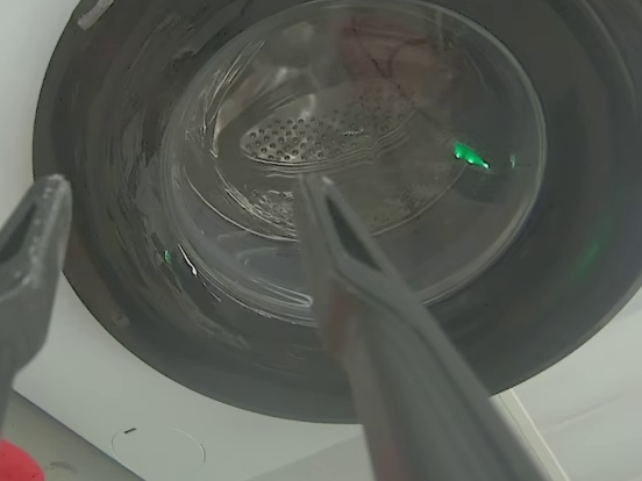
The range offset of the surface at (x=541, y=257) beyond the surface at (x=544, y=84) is 0.085 m.
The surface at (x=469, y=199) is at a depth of 0.537 m.
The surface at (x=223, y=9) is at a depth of 0.384 m.
